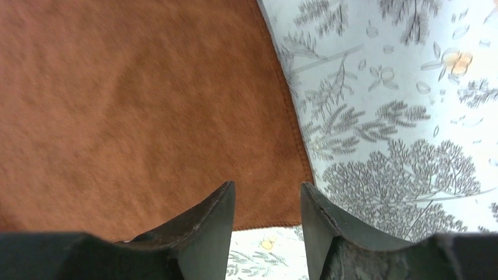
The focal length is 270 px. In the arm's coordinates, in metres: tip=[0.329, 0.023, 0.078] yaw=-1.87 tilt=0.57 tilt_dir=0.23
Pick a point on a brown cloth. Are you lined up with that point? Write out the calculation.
Brown cloth: pixel (148, 115)
Going straight down, the gripper lands at: (298, 139)
Gap right in the image ≈ -0.144 m
Gap up in the image ≈ 0.009 m
Image right, in the arm's axes = (cos(yaw), sin(yaw)) = (cos(-1.87), sin(-1.87)) = (-0.295, -0.956)
Image up, in the arm's axes = (-sin(yaw), cos(yaw)) = (0.956, -0.295)
Move = gap right × image right + gap up × image up = -0.144 × (-0.295, -0.956) + 0.009 × (0.956, -0.295) = (0.051, 0.135) m
Goal = tip + move = (0.329, 0.023) + (0.051, 0.135) = (0.380, 0.158) m
Distance to move = √(0.051² + 0.135²) = 0.144 m
Lined up (within 0.02 m)? 0.144 ≥ 0.02, so no
